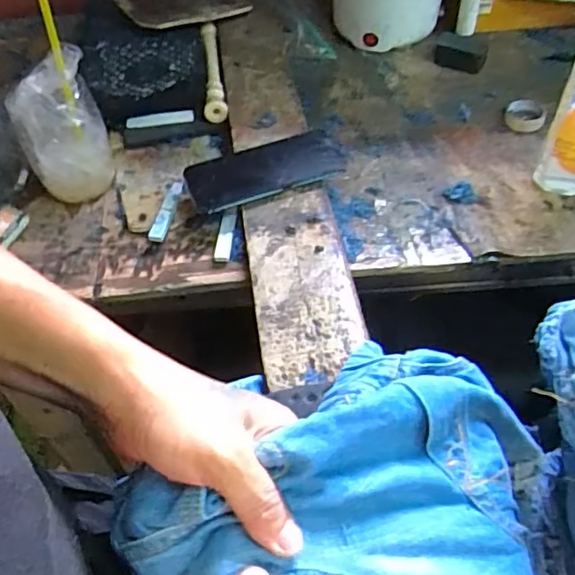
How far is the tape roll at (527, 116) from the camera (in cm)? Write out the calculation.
Edges: (503, 116), (546, 116)
Real size ≈ 5.4 cm
Size in pixels = 546 - 503 = 43 px
Focal length ≈ 570 px
Depth = focal length × real size / size in pixels = 570 × 5.4 / 43 = 71.6 cm
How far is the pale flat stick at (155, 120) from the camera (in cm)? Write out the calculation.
Edges: (125, 123), (194, 115)
Real size ≈ 8.9 cm
Size in pixels = √((194 - 125)² + (123 - 115)²) = 69 px
Depth = focal length × real size / size in pixels = 570 × 8.9 / 69 = 73.5 cm
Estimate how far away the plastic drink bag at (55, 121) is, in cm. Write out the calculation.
Edges: (48, 53), (95, 199)
Real size ≈ 16.3 cm
Size in pixels = √((95 - 48)² + (199 - 53)²) = 153 px
Depth = focal length × real size / size in pixels = 570 × 16.3 / 153 = 60.7 cm
